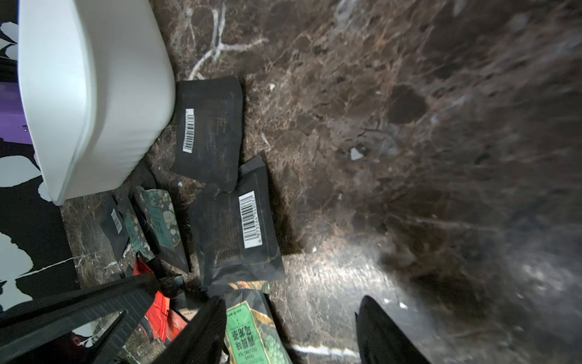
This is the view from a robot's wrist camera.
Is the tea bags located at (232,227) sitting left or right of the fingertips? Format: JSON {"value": "left"}
